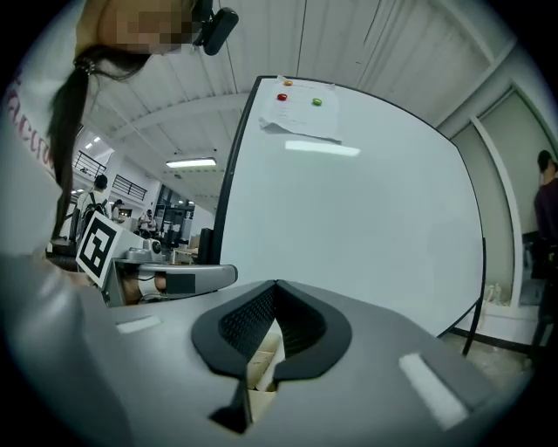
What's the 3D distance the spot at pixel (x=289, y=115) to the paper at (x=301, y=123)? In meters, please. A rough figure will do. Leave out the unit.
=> 0.04
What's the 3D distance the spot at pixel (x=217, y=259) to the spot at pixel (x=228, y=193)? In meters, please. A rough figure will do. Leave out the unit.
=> 0.12
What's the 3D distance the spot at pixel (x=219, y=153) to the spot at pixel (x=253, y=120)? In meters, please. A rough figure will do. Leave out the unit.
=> 2.24
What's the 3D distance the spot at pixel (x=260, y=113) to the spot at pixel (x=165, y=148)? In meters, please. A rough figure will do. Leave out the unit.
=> 2.73
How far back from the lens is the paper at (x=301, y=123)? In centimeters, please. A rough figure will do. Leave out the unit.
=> 26
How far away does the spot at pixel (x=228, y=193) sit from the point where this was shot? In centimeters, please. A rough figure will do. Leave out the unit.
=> 23
